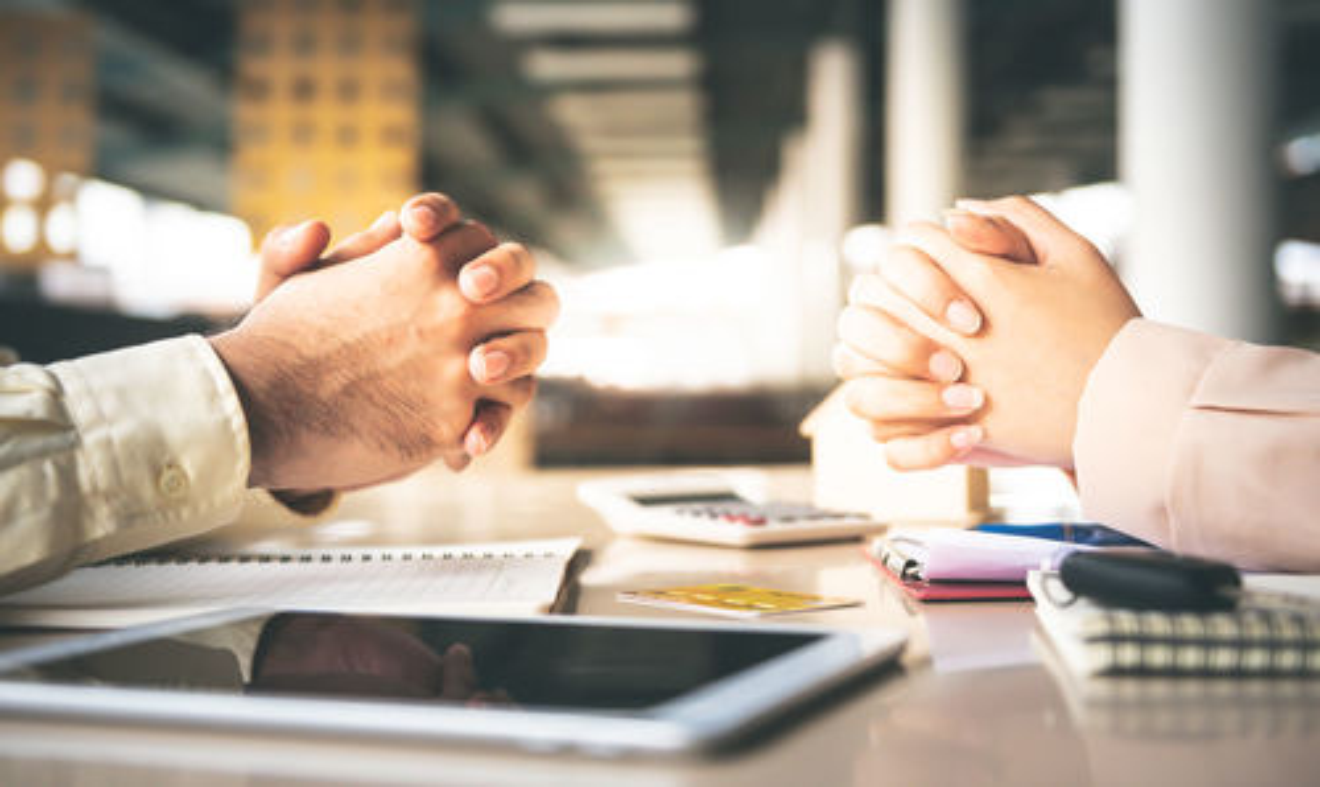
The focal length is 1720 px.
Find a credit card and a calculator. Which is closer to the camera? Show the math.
Credit card: pixel (732, 600), depth ≈ 61.9 cm
Calculator: pixel (716, 511), depth ≈ 84.8 cm
Depths: 61.9 < 84.8
Answer: credit card
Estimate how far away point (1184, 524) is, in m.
0.657
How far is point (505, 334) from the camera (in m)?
0.794
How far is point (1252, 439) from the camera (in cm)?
63.7
